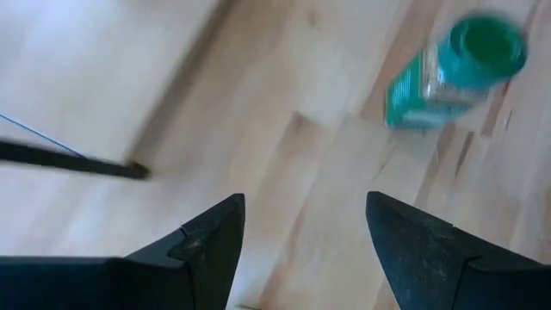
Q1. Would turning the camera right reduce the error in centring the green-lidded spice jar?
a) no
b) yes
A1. b)

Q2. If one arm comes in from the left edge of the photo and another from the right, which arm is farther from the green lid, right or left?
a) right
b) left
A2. b)

